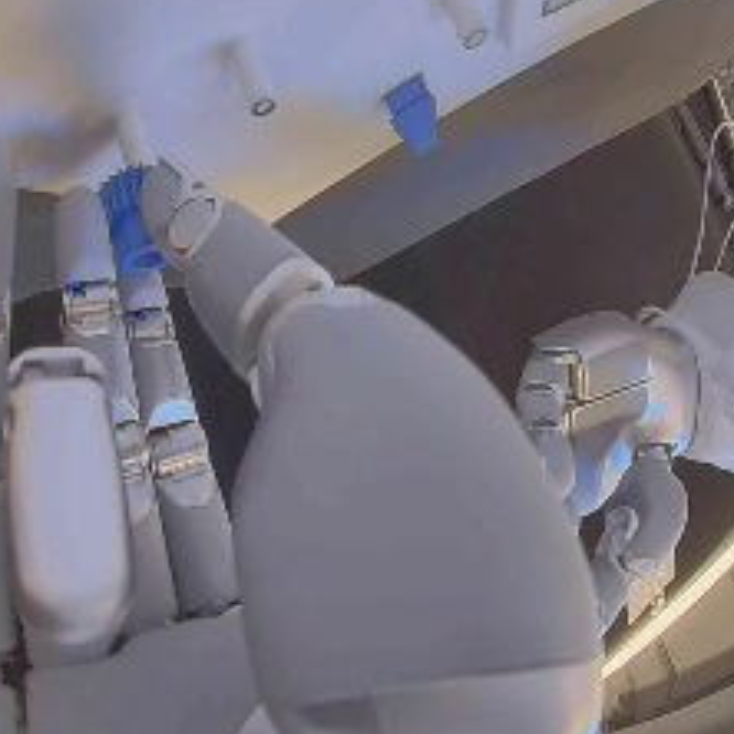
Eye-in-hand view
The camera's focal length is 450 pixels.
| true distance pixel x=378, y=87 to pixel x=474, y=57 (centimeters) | 5 |
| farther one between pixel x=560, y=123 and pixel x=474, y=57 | pixel x=560, y=123 |
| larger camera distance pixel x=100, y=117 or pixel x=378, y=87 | pixel x=378, y=87 |
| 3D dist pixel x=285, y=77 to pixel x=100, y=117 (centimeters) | 7 |
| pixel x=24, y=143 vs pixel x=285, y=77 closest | pixel x=24, y=143 |
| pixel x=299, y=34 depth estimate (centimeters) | 13 |
